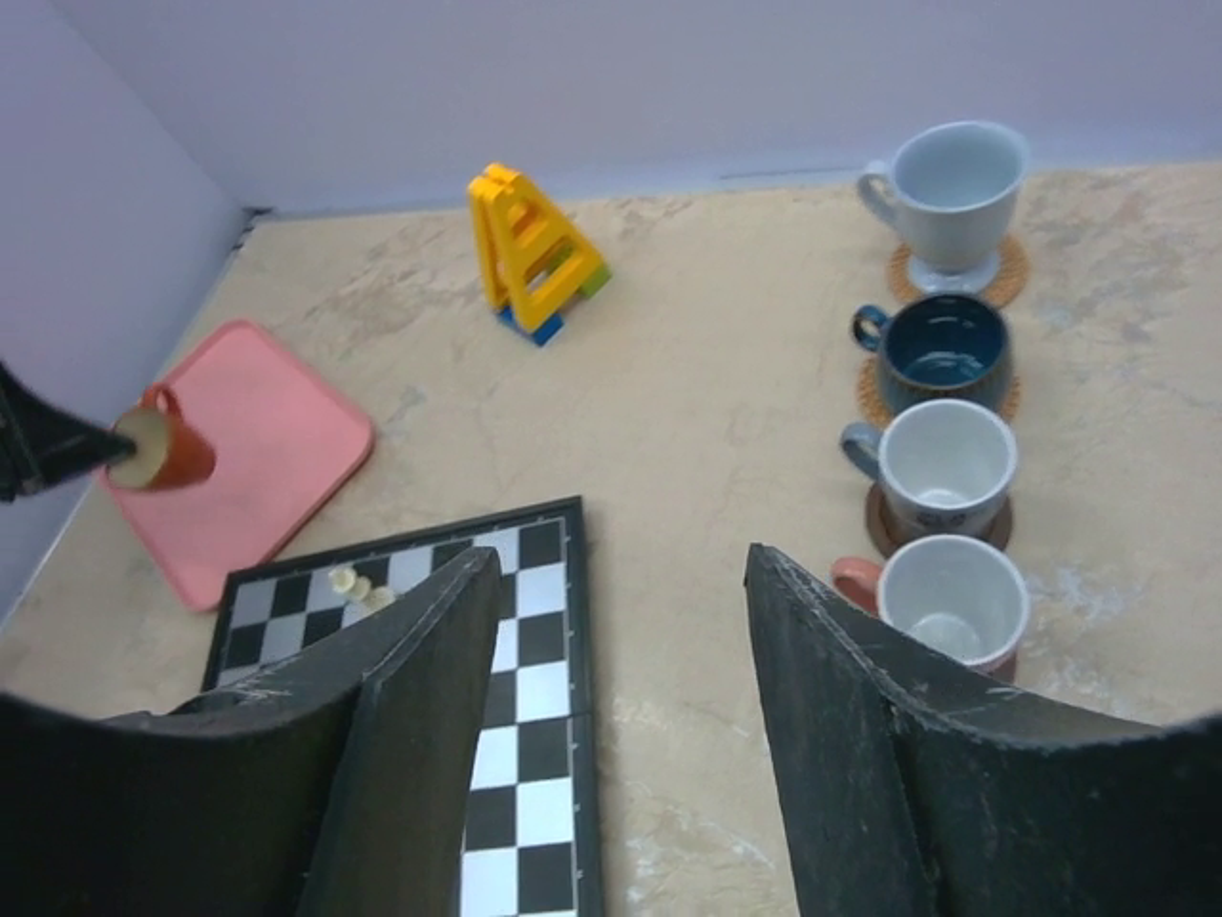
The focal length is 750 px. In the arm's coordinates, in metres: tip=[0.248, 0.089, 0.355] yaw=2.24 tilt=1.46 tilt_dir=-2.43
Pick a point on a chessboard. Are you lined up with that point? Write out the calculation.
Chessboard: pixel (531, 858)
Where the gripper would land if lowered straight down: (813, 816)
Gap right in the picture ≈ -0.163 m
Gap up in the picture ≈ -0.019 m
Picture right, in the arm's axes = (cos(yaw), sin(yaw)) = (cos(2.24), sin(2.24)) = (-0.620, 0.784)
Picture up, in the arm's axes = (-sin(yaw), cos(yaw)) = (-0.784, -0.620)
Move = gap right × picture right + gap up × picture up = -0.163 × (-0.620, 0.784) + (-0.019) × (-0.784, -0.620) = (0.116, -0.116) m
Target = tip + move = (0.248, 0.089) + (0.116, -0.116) = (0.364, -0.027) m
Length of the move = √(0.116² + (-0.116)²) = 0.164 m
Lined up (within 0.02 m)? 0.164 ≥ 0.02, so no
